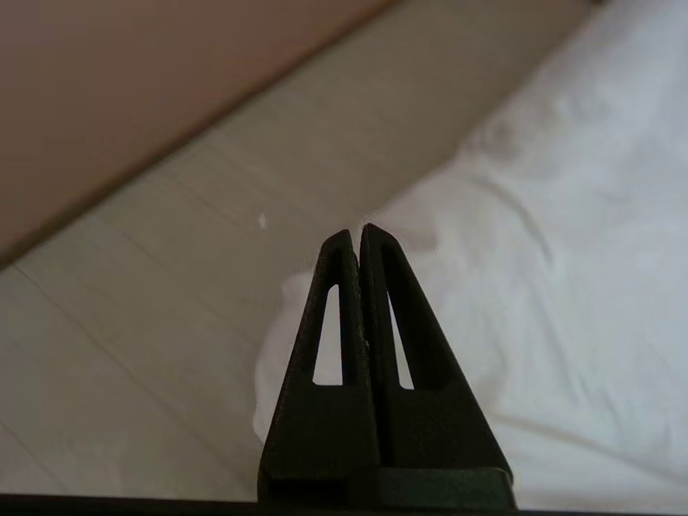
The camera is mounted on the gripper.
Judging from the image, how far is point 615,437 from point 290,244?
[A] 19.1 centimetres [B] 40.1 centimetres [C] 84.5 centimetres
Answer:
C
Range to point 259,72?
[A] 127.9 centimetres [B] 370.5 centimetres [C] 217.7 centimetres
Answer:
A
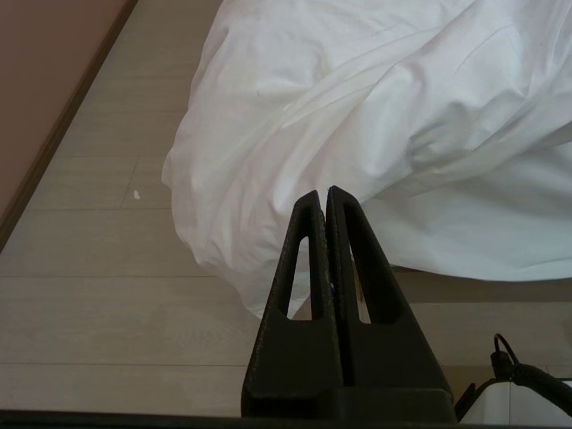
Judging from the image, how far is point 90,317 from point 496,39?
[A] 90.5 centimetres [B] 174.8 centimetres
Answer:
A
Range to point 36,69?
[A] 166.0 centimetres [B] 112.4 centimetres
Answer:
B
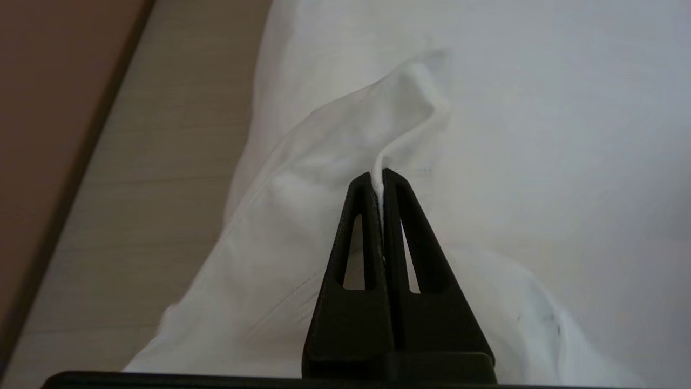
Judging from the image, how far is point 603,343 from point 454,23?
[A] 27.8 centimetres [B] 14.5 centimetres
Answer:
A
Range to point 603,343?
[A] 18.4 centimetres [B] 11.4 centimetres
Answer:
A
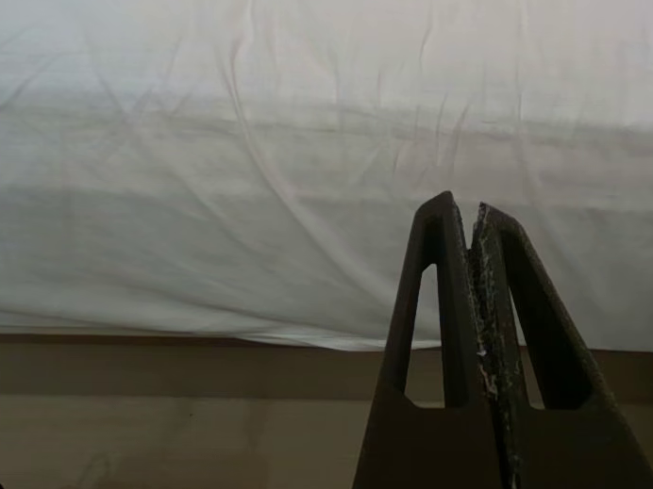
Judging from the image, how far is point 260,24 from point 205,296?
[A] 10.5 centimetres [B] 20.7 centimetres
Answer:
B
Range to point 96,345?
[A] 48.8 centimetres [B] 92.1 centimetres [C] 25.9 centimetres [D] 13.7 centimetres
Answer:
B
